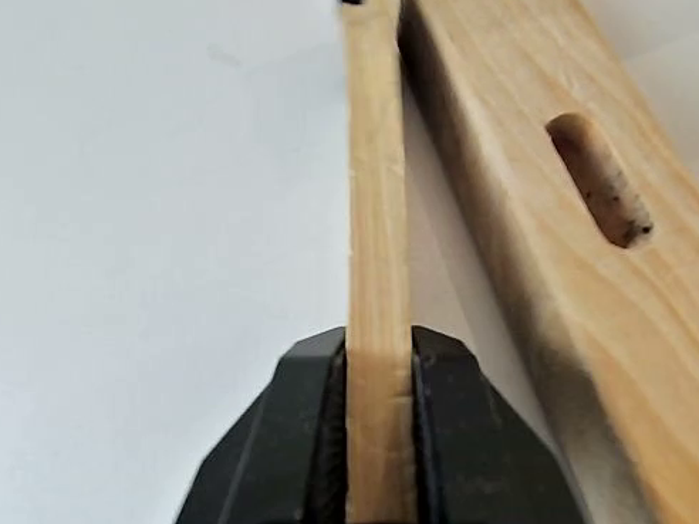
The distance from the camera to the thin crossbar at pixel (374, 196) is 0.088 m.
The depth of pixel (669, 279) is 0.074 m.
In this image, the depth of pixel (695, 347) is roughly 0.068 m.
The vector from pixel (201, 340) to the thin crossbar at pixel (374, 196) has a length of 0.051 m.
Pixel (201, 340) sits 0.099 m from the camera.
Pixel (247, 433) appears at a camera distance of 0.061 m.
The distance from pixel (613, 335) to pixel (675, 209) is 0.030 m.
